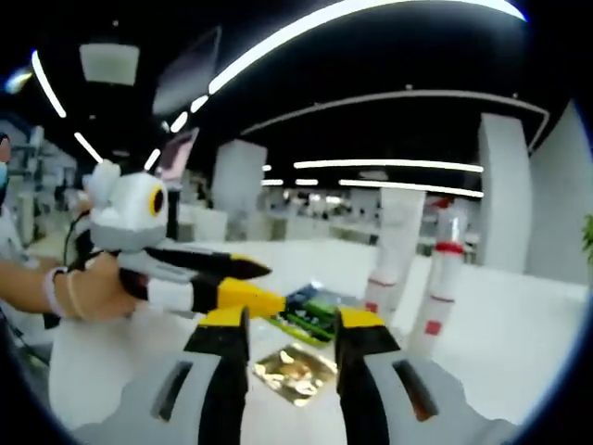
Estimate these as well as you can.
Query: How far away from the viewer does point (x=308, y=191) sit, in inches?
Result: 216.8 in
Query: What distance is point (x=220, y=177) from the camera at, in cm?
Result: 443.9 cm
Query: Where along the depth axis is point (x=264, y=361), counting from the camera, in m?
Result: 0.157 m
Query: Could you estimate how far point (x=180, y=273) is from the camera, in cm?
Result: 13.0 cm
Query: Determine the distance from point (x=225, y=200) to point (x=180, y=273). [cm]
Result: 449.0 cm
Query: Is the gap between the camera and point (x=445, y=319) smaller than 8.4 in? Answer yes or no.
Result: yes
